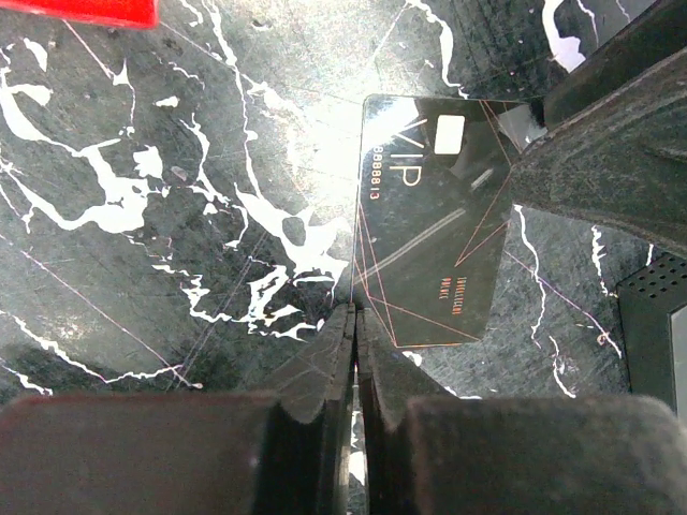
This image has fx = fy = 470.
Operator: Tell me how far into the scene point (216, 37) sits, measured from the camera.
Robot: 10.9 cm
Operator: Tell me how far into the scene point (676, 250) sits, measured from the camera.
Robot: 9.8 cm
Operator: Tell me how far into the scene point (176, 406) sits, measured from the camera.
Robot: 3.4 cm
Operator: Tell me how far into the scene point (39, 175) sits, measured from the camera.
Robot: 11.0 cm
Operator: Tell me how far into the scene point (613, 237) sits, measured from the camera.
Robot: 17.1 cm
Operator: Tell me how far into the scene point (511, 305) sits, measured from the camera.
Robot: 17.0 cm
